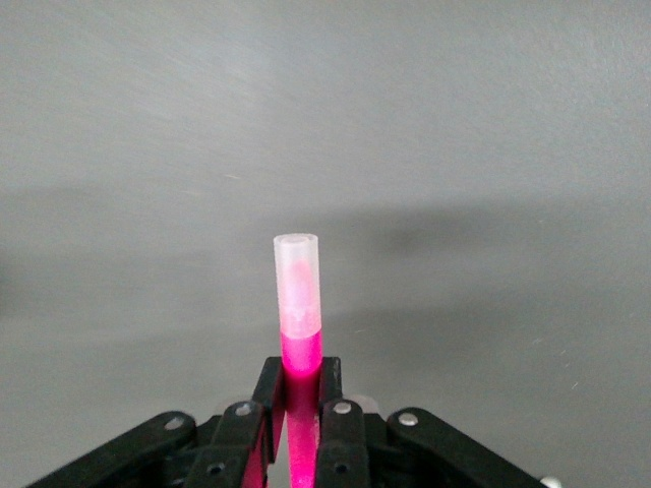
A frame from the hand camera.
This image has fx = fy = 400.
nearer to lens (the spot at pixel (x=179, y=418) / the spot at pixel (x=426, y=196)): The spot at pixel (x=179, y=418).
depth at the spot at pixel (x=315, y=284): 0.137 metres.
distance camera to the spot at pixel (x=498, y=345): 0.261 metres.
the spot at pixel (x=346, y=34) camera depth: 0.215 metres.
